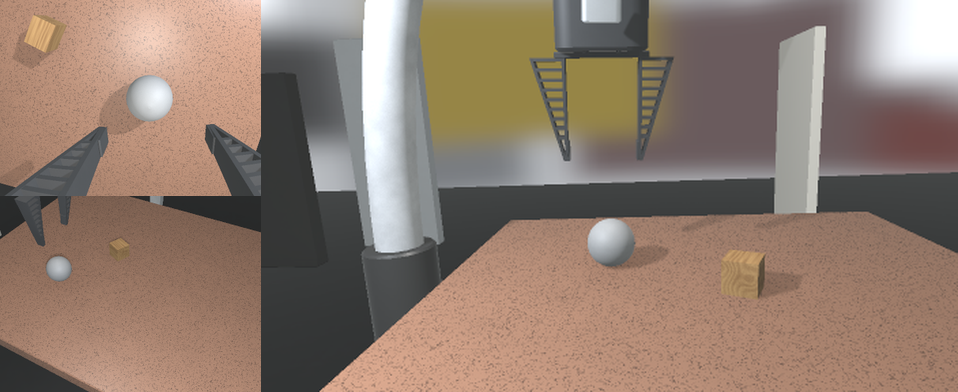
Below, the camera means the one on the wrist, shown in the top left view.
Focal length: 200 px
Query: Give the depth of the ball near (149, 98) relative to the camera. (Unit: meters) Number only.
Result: 0.218
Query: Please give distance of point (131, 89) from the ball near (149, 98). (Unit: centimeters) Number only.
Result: 2.5
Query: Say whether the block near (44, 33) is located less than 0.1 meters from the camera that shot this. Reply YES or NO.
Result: NO
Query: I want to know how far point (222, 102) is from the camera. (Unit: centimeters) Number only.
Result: 27.0
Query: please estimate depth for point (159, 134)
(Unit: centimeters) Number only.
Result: 29.6
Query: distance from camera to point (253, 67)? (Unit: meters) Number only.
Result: 0.248
